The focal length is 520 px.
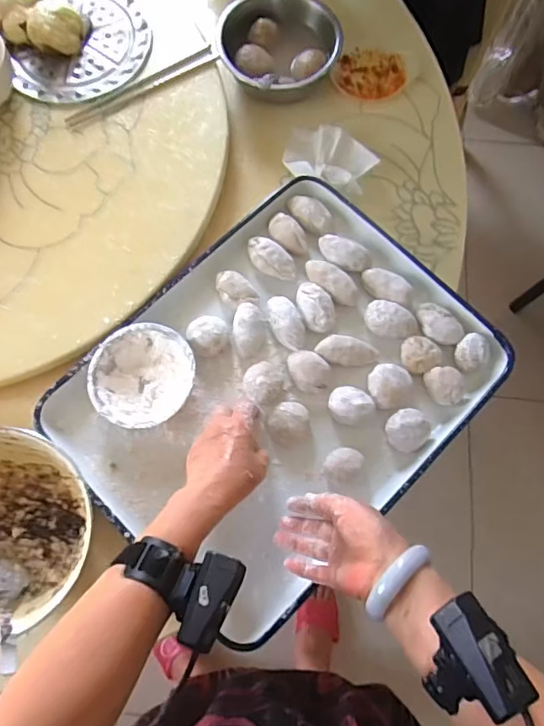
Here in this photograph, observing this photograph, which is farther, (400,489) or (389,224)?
(389,224)

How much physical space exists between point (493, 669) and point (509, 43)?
163.2cm

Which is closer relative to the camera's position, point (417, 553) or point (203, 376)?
point (417, 553)

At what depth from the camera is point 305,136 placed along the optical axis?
72.9 centimetres

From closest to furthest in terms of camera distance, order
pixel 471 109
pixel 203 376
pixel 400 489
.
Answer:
pixel 400 489, pixel 203 376, pixel 471 109

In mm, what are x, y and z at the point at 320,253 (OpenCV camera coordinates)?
(61, -139, 661)

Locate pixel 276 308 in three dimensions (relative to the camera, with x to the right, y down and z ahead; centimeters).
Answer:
(0.6, -6.5, 62.0)

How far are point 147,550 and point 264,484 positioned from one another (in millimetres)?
201

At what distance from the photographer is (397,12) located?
786 millimetres

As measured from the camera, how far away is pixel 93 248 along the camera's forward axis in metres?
0.642

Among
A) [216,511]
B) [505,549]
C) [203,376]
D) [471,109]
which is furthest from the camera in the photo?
[471,109]

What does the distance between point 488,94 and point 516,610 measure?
57.71 inches

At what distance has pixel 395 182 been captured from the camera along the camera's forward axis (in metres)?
0.709

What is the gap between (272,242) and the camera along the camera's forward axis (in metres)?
0.645

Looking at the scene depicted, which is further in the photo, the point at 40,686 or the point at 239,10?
the point at 239,10

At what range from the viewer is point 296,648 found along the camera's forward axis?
1178 mm

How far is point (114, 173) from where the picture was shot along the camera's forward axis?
0.668 metres

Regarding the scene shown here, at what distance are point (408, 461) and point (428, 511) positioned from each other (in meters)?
0.896

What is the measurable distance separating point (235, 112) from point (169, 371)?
386 mm

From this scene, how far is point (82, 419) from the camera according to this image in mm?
612

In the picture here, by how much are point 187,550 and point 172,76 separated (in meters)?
0.616

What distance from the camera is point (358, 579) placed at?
42.9cm

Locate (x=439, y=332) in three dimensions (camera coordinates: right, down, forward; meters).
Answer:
(0.200, -0.037, 0.624)
